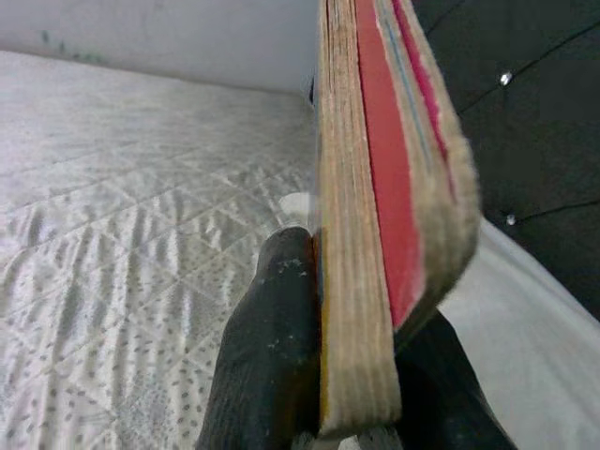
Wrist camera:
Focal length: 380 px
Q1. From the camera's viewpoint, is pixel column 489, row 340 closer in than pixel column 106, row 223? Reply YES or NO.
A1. YES

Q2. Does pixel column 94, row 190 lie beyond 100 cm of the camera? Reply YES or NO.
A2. NO

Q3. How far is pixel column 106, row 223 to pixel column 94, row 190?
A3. 9.7 cm

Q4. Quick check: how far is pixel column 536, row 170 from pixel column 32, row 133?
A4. 93.2 cm

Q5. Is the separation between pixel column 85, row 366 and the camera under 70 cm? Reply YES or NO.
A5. YES

